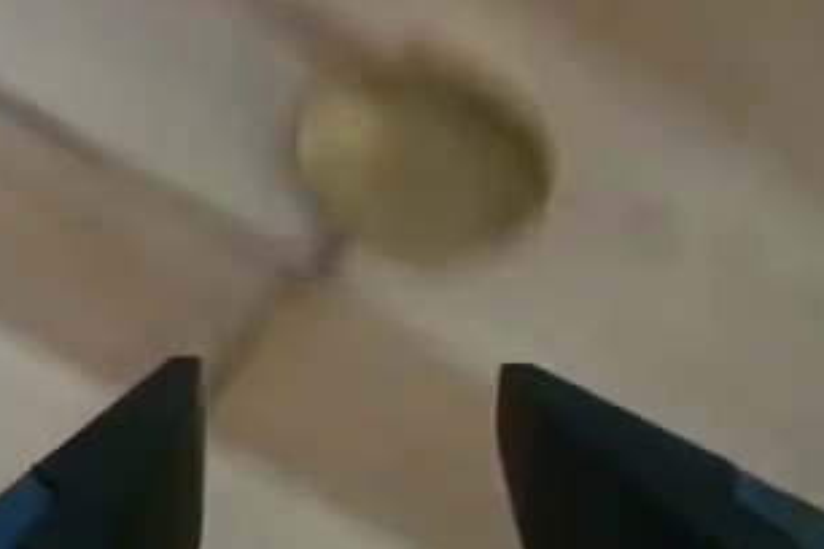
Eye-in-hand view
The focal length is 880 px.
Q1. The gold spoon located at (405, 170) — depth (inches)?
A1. 5.7

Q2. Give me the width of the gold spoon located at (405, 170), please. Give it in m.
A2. 0.037

